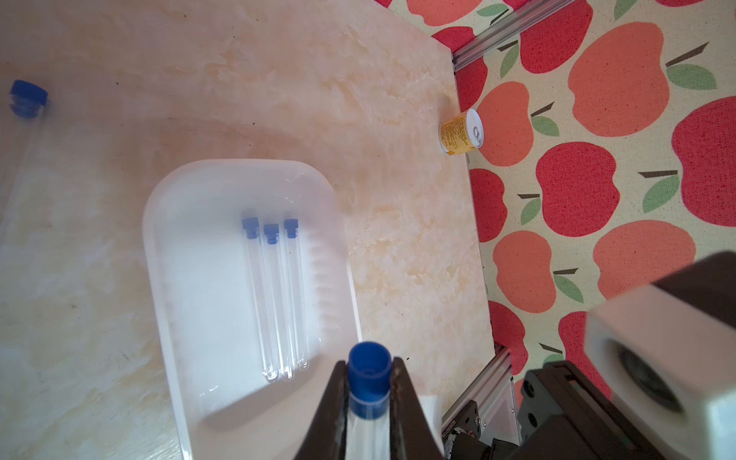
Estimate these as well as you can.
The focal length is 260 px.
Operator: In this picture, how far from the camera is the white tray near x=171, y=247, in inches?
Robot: 8.9 inches
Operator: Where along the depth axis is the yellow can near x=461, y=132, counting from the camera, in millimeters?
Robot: 518 millimeters
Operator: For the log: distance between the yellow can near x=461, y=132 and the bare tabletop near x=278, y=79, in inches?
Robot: 14.3 inches
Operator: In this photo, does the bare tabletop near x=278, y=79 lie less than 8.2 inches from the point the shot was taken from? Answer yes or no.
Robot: no
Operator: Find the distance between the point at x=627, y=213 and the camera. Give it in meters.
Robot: 0.492 meters
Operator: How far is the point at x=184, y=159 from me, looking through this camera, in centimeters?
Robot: 24.3 centimeters
